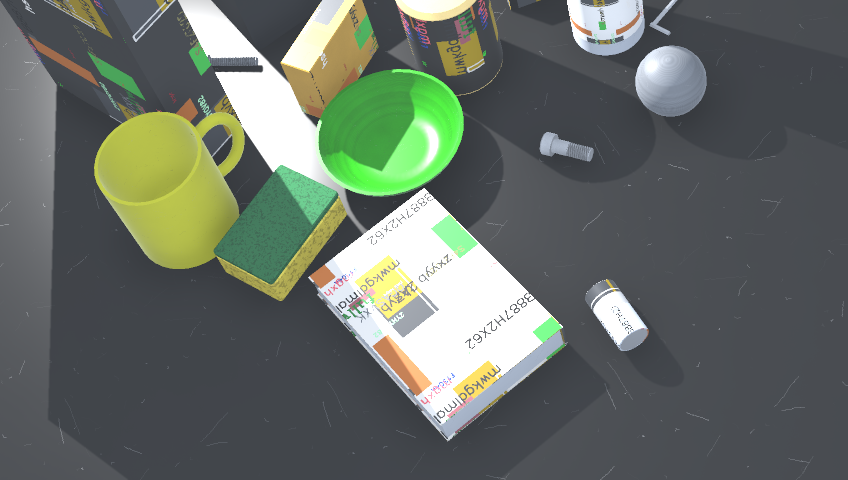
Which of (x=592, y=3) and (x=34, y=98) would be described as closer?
(x=592, y=3)

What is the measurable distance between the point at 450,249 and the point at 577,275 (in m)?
0.10

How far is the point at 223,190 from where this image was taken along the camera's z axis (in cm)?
125.2

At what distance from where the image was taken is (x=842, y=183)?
1.19 metres

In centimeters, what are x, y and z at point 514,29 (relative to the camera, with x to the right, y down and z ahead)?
(7.8, -18.2, 133.3)

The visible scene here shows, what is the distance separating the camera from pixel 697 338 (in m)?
1.15

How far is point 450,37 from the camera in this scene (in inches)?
48.70

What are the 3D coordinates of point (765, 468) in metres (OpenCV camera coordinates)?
(0.242, 0.162, 1.089)

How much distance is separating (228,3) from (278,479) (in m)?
0.44

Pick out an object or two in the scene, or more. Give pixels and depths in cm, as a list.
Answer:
- bolt [233,61]: 136.5 cm
- battery [616,315]: 114.5 cm

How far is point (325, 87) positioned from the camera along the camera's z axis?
1292mm

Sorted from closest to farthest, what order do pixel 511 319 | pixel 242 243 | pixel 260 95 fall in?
pixel 511 319
pixel 242 243
pixel 260 95

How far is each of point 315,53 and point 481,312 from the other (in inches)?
10.58

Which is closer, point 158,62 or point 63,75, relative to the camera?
point 158,62

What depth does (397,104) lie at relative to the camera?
4.284 ft

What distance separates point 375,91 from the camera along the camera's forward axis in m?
1.30

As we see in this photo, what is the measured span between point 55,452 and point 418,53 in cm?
43.4

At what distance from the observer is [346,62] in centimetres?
131.0
